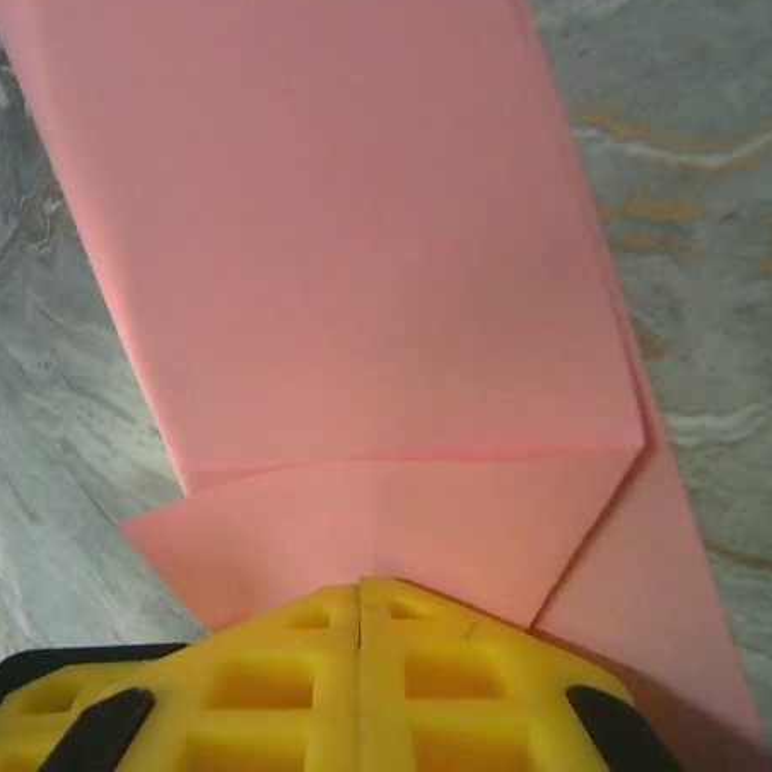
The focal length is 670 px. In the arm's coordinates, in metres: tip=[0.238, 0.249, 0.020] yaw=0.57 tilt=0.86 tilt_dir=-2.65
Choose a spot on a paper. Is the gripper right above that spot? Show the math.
Paper: pixel (313, 156)
Spot straight below the gripper: (387, 597)
Error right in the image ≈ -0.010 m
Error up in the image ≈ 0.061 m
Image right, in the arm's axes = (cos(yaw), sin(yaw)) = (cos(0.57), sin(0.57)) = (0.842, 0.540)
Image up, in the arm's axes = (-sin(yaw), cos(yaw)) = (-0.540, 0.842)
Move = error right × image right + error up × image up = -0.010 × (0.842, 0.540) + 0.061 × (-0.540, 0.842) = (-0.041, 0.046) m
Target = tip + move = (0.238, 0.249) + (-0.041, 0.046) = (0.197, 0.295) m
Distance to move = √((-0.041)² + 0.046²) = 0.062 m
Lined up (within 0.02 m)? 0.062 ≥ 0.02, so no
